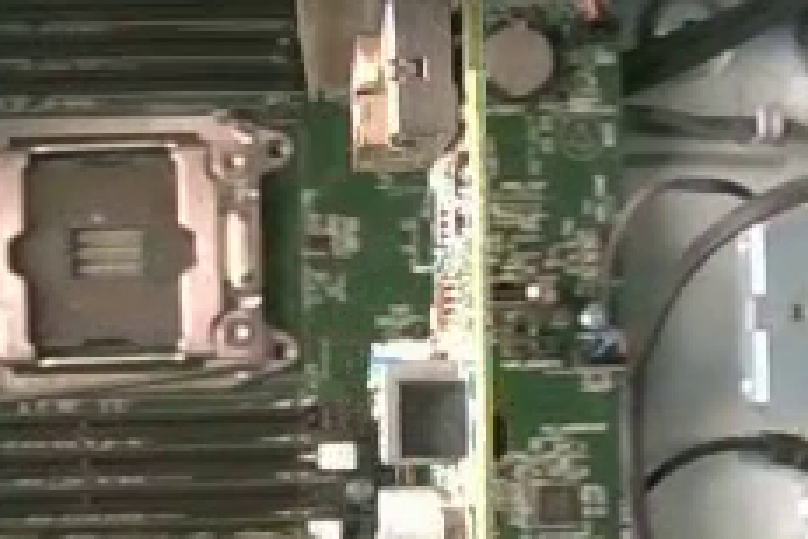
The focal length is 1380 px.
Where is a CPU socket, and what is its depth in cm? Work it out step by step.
Pixel: (103, 225)
Endpoints: (103, 115), (108, 381)
Size in the image = sqrt((108 - 103)^2 + (381 - 115)^2) = 266 px
Real size ≈ 7.3 cm
Distance = focal length * real size / size in the image = 1380 * 7.3 / 266 = 37.9 cm
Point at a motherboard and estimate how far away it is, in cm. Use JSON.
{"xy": [15, 407], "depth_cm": 37.4}
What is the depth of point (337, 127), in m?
0.381
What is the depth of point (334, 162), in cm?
38.1
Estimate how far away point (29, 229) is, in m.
0.375
